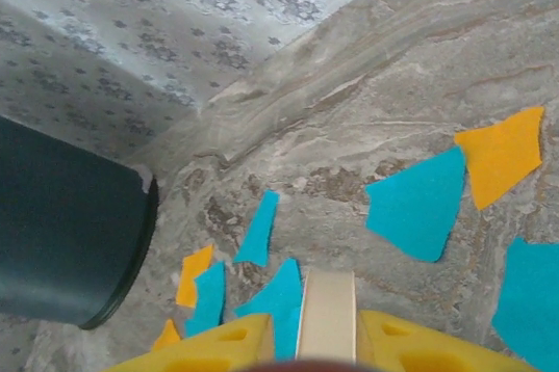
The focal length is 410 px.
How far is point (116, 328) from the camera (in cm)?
49.0
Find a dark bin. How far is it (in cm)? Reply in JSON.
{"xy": [67, 216], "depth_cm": 46.1}
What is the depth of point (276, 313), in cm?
31.0
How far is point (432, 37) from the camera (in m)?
0.312
